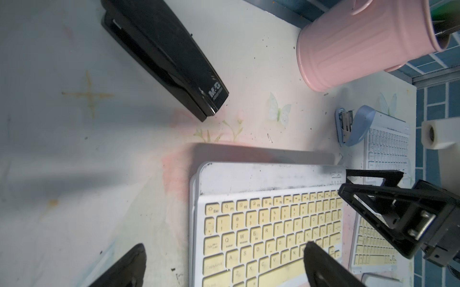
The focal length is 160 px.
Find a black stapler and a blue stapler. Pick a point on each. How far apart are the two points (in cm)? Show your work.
Black stapler: pixel (169, 57), depth: about 11.0 cm
Blue stapler: pixel (353, 126), depth: about 25.1 cm
Gap across the image: about 24.0 cm
Depth gap = 25.1 - 11.0 = 14.1 cm
Total distance = sqrt(gap across the image^2 + depth gap^2) = sqrt(24.0^2 + 14.1^2) = 27.8 cm
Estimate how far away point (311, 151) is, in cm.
24.1
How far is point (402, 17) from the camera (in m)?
0.14
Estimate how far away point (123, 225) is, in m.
0.13
